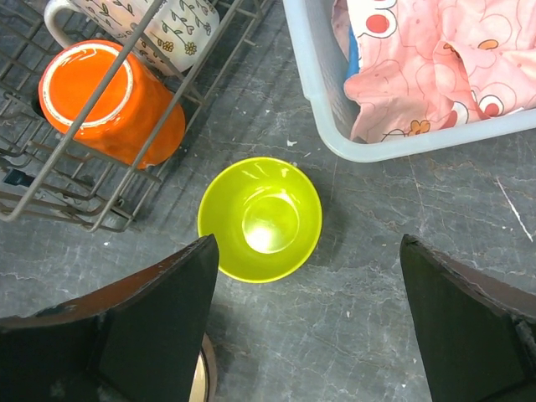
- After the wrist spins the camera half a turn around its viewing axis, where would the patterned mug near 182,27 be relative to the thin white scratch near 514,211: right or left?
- Right
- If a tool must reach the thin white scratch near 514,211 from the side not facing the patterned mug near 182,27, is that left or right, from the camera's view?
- Right
